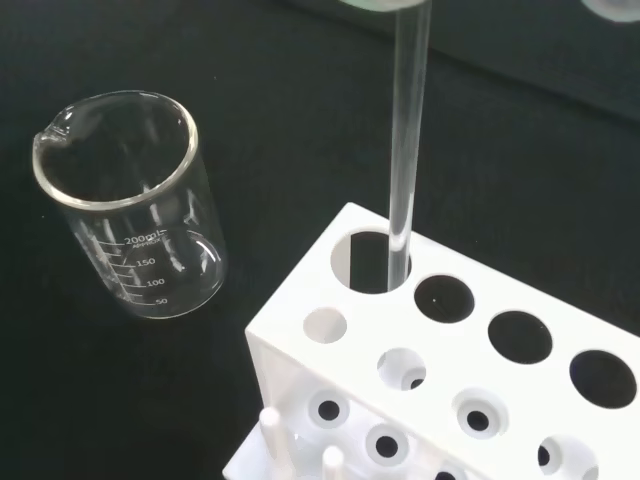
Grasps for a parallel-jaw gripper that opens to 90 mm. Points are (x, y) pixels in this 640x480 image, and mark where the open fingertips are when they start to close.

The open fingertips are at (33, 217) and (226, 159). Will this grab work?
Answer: Yes

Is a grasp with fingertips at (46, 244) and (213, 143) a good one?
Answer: Yes

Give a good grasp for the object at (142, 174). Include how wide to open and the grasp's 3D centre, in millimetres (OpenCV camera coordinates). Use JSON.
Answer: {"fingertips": [[34, 223], [225, 155]], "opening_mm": 90, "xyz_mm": [-87, -25, 283]}

